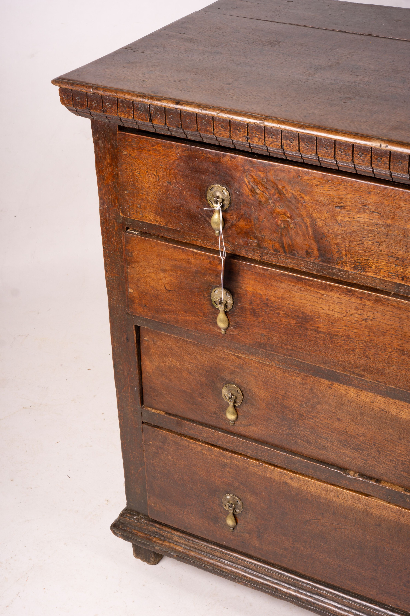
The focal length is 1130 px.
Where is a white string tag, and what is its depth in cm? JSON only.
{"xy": [223, 245], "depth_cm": 152.3}
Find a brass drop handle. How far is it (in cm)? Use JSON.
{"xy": [217, 204], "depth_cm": 148.2}
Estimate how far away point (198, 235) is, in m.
1.537
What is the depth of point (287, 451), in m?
1.670
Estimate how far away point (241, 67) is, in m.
1.553
